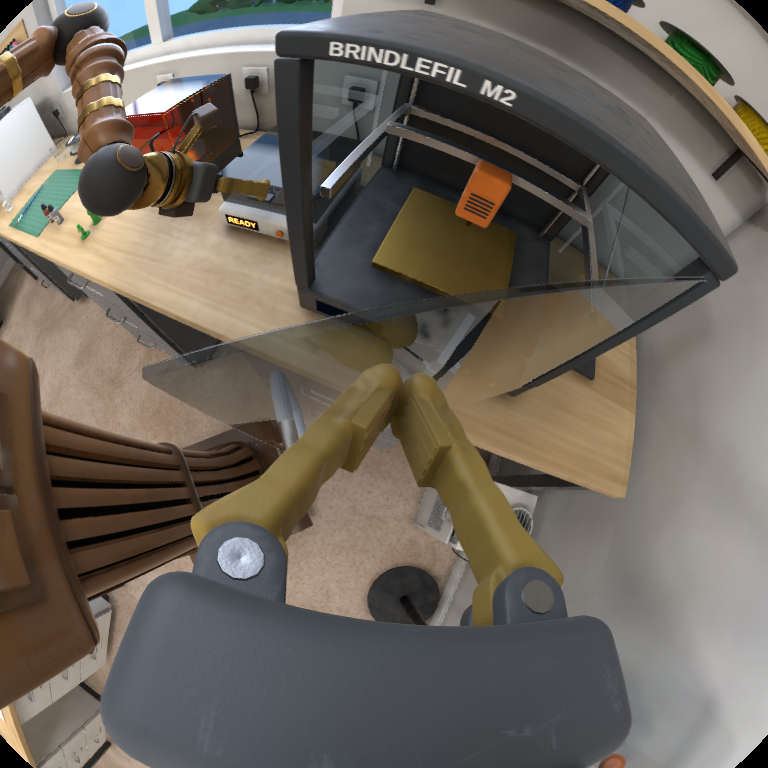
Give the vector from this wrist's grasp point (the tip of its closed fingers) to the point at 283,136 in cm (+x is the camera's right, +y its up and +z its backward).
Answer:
(-9.1, 21.7, -6.5)

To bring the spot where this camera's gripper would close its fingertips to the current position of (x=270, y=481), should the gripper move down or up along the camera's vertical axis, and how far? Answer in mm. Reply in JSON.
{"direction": "down", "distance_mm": 18}

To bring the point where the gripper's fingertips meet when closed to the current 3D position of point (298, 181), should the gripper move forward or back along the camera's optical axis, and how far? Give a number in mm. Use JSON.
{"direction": "forward", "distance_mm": 112}

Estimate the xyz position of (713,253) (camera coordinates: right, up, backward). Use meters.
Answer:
(0.256, 0.101, -0.130)

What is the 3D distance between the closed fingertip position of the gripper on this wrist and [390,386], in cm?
1.9

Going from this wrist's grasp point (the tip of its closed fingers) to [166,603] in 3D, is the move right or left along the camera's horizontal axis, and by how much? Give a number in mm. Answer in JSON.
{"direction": "left", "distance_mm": 35}

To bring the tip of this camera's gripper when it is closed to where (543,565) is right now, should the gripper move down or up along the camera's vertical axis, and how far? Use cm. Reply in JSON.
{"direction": "down", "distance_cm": 4.2}

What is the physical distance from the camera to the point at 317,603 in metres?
1.083

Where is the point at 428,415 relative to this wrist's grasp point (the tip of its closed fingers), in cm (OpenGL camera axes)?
(1.0, -0.6, 2.7)

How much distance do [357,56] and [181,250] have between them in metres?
0.554

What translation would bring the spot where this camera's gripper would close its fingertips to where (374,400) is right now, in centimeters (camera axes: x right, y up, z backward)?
(-0.9, -0.1, 2.8)

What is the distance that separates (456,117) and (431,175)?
0.500 feet

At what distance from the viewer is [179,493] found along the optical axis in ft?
1.689

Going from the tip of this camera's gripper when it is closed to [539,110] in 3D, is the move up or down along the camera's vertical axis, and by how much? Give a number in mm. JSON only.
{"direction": "up", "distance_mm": 172}

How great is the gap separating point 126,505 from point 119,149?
473 mm

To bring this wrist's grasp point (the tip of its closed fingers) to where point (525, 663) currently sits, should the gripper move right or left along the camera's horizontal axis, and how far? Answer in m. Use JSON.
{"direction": "right", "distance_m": 0.017}

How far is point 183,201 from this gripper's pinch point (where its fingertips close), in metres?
0.345

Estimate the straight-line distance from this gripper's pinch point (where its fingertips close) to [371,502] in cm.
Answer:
121.7

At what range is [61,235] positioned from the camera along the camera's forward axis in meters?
0.467

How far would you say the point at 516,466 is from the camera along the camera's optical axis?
114.6 cm
